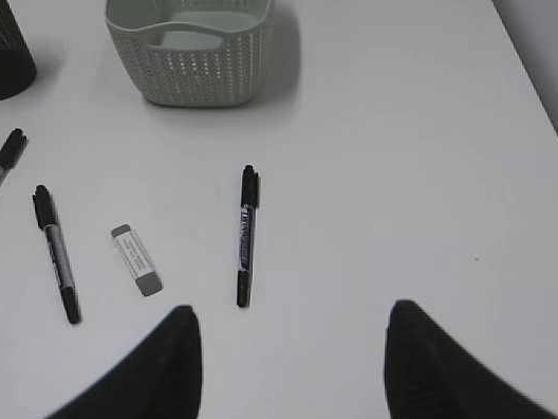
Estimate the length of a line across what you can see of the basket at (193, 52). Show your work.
Real span ~ 12.9 cm
Edges: (118, 54), (264, 54)
Apparent span = 264 - 118 = 146 px
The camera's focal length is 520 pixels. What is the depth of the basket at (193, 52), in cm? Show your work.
Distance = focal length * real span / apparent span = 520 * 12.9 / 146 = 45.9 cm
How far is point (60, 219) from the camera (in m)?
0.426
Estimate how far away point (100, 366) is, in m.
0.348
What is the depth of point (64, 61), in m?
0.556
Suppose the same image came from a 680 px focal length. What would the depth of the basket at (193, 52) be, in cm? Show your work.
Distance = focal length * real span / apparent span = 680 * 12.9 / 146 = 60.1 cm
